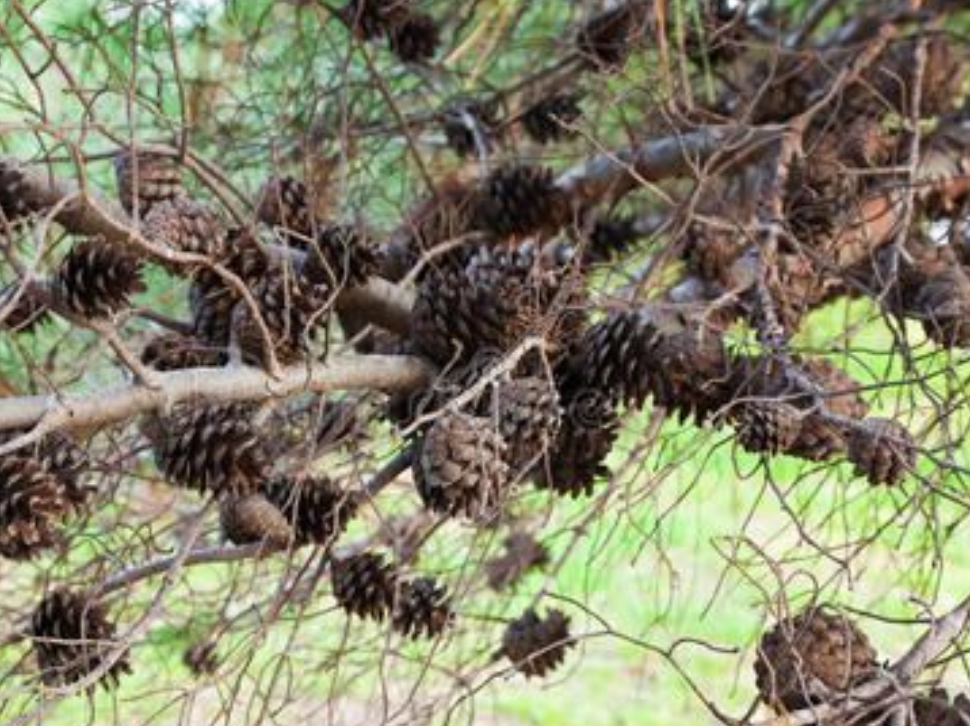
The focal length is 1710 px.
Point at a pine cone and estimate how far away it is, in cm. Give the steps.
Position in the image: (497, 304)
Edge pixels: (413, 318), (581, 288)
Size in the image = √((581 − 413)² + (318 − 288)²) = 171 px
Actual size ≈ 7.7 cm
Distance = focal length × actual size ÷ size in the image = 1710 × 7.7 ÷ 171 = 77.0 cm
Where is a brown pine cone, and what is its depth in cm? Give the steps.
Position in the image: (209, 445)
Edge pixels: (142, 429), (266, 461)
Size in the image = √((266 − 142)² + (461 − 429)²) = 128 px
Actual size ≈ 5.4 cm
Distance = focal length × actual size ÷ size in the image = 1710 × 5.4 ÷ 128 = 72.1 cm
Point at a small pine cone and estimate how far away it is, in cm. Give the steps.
Position in the image: (811, 659)
Edge pixels: (757, 681), (865, 637)
Size in the image = √((865 − 757)² + (681 − 637)²) = 117 px
Actual size ≈ 4.9 cm
Distance = focal length × actual size ÷ size in the image = 1710 × 4.9 ÷ 117 = 71.6 cm
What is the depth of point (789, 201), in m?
0.90
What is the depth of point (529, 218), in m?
0.99
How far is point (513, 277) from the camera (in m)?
0.77
